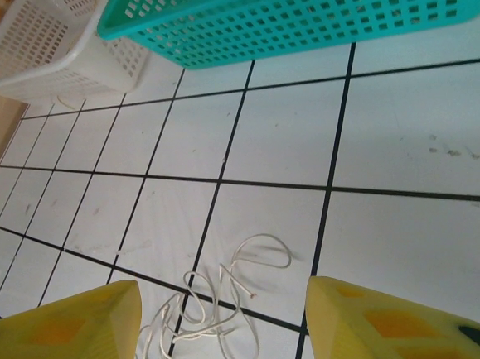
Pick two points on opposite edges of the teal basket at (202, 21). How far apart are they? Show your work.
Physical span: about 31.1 cm
Opposite edges: (100, 21), (463, 21)
Span in the image = 463 - 100 = 363 px
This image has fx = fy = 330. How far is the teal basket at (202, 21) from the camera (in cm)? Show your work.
Depth = focal length * physical span / span in the image = 330 * 31.1 / 363 = 28.3 cm
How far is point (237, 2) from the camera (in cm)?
24.9
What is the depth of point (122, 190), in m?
0.37
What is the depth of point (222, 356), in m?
0.23
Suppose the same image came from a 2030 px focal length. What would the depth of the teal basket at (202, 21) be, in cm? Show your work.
Depth = focal length * physical span / span in the image = 2030 * 31.1 / 363 = 173.9 cm
